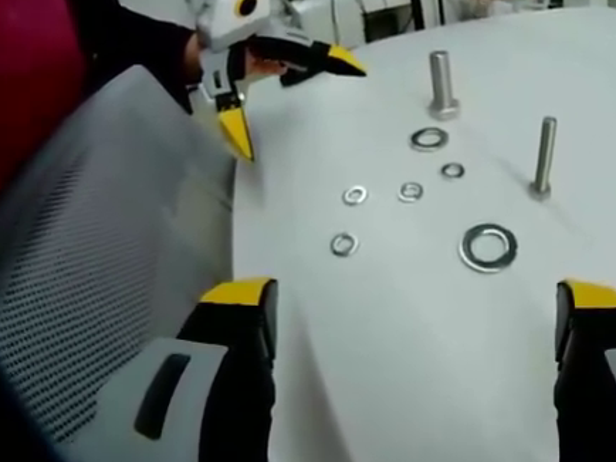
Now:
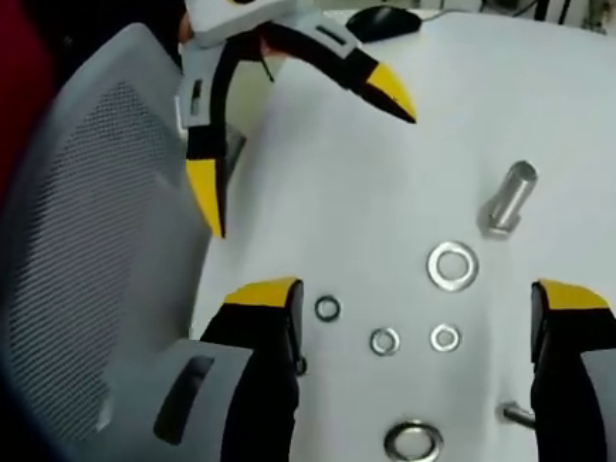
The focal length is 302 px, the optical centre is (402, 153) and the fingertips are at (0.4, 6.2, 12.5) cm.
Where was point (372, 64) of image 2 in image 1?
[328, 47]
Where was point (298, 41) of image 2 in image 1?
[276, 45]
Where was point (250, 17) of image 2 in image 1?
[245, 28]
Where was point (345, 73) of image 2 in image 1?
[312, 57]
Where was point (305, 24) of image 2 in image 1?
[279, 32]
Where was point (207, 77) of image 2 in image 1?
[223, 68]
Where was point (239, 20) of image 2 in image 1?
[239, 30]
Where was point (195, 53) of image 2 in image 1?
[209, 57]
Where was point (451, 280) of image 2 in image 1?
[430, 146]
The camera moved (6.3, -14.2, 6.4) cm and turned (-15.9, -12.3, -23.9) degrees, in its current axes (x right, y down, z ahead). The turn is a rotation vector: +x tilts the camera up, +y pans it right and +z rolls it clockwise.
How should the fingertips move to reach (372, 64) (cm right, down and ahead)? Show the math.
In image 1: (328, 47)
Lens distortion: too large to triangulate
Depth by eye ≈ 19.7 cm
Right of the camera ≈ -2.0 cm
Down from the camera ≈ -6.0 cm
Offset = (right, down, depth) − fingertips = (-2.0, -6.0, 19.7) − (0.4, 6.2, 12.5) = (-2.4, -12.2, 7.2) cm
Would closing now pinch that exact spot? no
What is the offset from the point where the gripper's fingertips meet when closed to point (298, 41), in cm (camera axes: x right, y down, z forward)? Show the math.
In image 1: (276, 45)
Lens distortion: too large to triangulate
Depth by eye ≈ 18.5 cm
Right of the camera ≈ -7.0 cm
Down from the camera ≈ -7.5 cm
Offset = (right, down, depth) − fingertips = (-7.0, -7.5, 18.5) − (0.4, 6.2, 12.5) = (-7.4, -13.7, 6.0) cm
Would closing now pinch that exact spot? no
